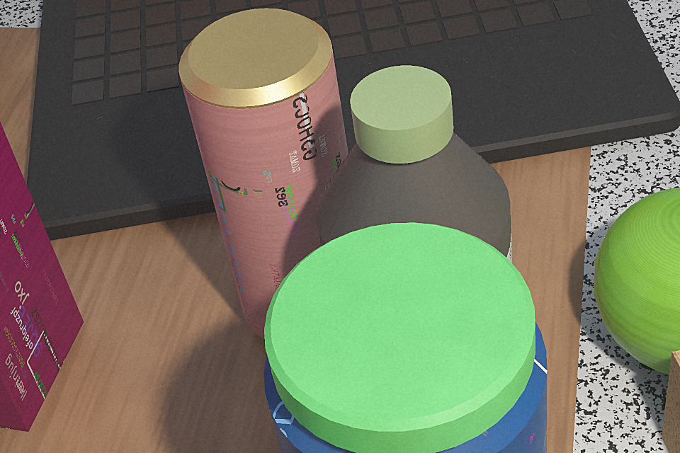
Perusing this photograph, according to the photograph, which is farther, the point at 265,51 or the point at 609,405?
the point at 609,405

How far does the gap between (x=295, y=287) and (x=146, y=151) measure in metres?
0.263

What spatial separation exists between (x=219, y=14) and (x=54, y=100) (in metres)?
0.100

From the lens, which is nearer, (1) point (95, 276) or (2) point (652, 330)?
(2) point (652, 330)

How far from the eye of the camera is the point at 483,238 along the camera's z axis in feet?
1.215

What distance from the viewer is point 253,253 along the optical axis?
1.464 ft

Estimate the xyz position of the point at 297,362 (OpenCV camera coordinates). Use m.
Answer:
(-0.011, 0.034, 0.304)

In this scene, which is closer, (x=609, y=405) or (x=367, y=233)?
(x=367, y=233)

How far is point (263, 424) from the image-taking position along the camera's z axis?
1.519ft

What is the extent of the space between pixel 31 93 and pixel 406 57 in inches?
7.81

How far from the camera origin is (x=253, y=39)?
0.412 m

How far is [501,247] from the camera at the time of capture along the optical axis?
1.244 ft

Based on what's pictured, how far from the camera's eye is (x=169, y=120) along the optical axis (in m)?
0.581

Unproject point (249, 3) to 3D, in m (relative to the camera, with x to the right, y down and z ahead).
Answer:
(-0.048, -0.119, 0.643)

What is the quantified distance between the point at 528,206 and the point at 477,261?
214mm

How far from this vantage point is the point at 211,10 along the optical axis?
64.3 centimetres

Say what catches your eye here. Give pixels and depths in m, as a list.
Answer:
- can (265, 140): 0.404 m

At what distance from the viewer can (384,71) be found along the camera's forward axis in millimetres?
366
